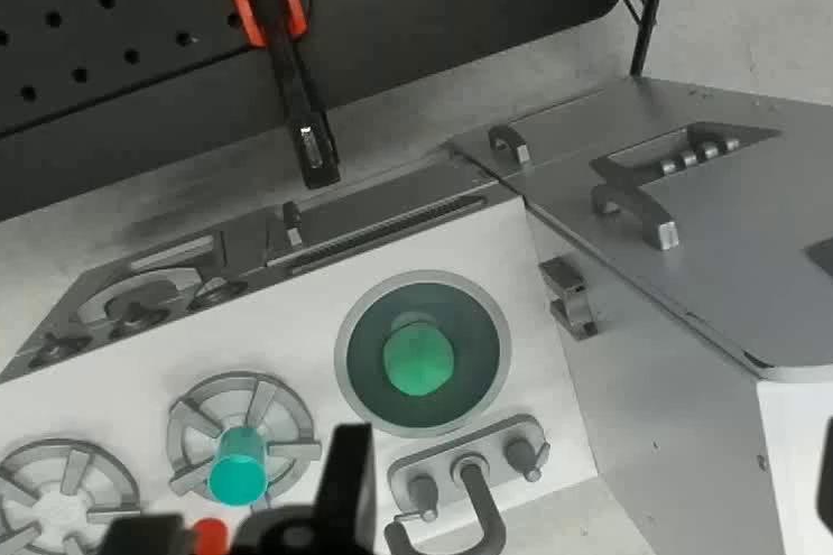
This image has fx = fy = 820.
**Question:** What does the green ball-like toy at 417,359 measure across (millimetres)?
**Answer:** That'd be about 66 millimetres.

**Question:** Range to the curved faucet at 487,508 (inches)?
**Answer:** 27.7 inches or so.

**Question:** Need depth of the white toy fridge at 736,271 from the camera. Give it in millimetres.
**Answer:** Somewhere near 459 millimetres.

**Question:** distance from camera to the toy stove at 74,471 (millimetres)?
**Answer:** Depth: 713 millimetres.

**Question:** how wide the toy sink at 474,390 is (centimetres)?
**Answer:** 15.9 centimetres wide.

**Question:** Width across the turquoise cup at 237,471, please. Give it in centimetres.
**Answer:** Close to 4.4 centimetres.

